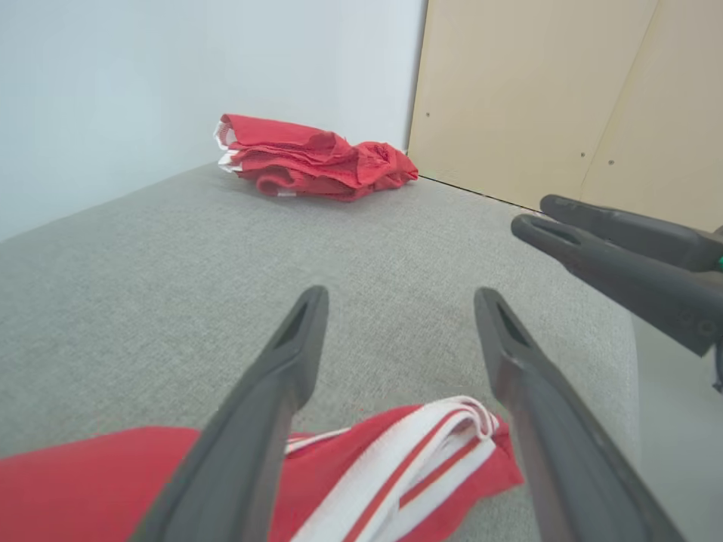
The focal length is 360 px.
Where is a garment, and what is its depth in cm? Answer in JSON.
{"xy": [291, 157], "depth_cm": 33.3}
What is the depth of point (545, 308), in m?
0.284
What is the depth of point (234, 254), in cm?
27.2
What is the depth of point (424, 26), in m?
1.071
